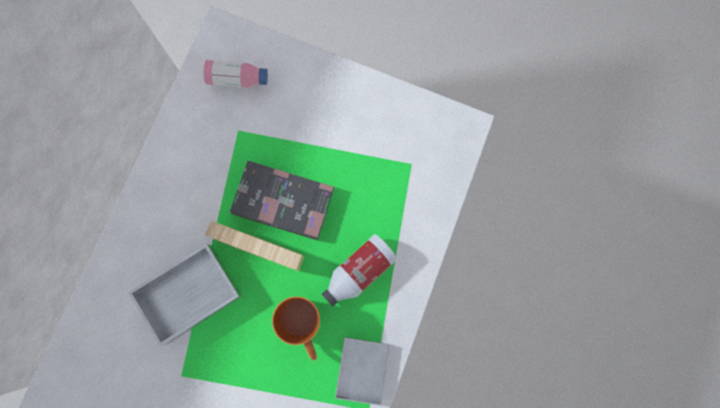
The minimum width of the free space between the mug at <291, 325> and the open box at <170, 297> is 7.0 cm.
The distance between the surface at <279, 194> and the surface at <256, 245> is 10.3 cm.
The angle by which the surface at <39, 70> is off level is 90°.
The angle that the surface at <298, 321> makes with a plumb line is 90°.
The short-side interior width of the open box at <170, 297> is 9.5 cm.
